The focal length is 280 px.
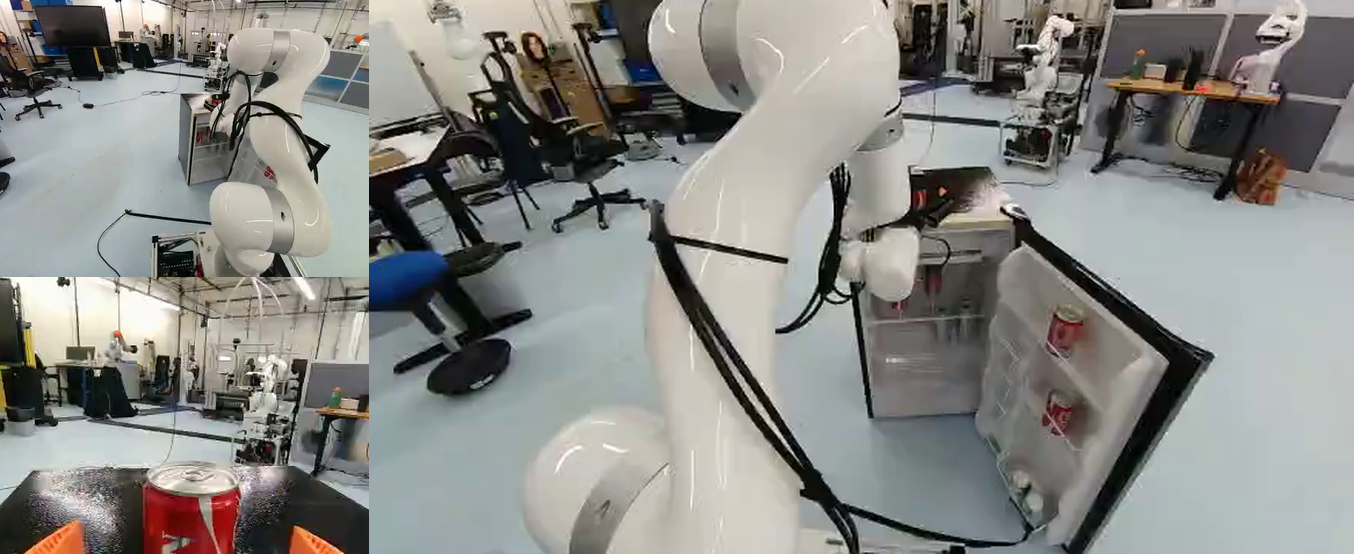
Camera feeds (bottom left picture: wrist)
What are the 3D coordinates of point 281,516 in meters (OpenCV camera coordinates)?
(0.128, 0.132, 0.346)

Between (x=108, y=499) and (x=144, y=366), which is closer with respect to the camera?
(x=108, y=499)

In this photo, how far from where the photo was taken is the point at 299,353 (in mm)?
7371

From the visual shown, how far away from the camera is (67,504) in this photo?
1.192ft

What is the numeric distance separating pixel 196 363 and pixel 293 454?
18.590ft

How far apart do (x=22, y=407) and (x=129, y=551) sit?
14.695ft

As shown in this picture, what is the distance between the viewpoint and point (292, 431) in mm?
3175

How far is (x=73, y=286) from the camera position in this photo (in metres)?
6.910

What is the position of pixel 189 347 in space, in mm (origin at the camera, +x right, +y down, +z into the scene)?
(154, -1949, 8861)

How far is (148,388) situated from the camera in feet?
28.079

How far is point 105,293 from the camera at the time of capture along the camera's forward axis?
24.636ft

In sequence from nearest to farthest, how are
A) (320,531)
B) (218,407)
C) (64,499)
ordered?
1. (320,531)
2. (64,499)
3. (218,407)

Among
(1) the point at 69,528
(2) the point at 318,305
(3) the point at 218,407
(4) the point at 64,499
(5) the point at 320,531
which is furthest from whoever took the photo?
(2) the point at 318,305

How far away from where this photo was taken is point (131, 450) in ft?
11.300

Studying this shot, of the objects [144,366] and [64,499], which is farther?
[144,366]

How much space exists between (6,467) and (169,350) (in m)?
7.135

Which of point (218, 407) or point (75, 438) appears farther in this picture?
point (218, 407)

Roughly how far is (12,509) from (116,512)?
0.131 meters

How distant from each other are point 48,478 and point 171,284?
9.234m

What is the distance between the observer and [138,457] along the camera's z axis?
321.1cm

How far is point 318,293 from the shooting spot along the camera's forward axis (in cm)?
788.7

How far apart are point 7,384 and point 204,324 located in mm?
5470

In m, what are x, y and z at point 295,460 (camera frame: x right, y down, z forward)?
(1.377, 0.569, 3.397)
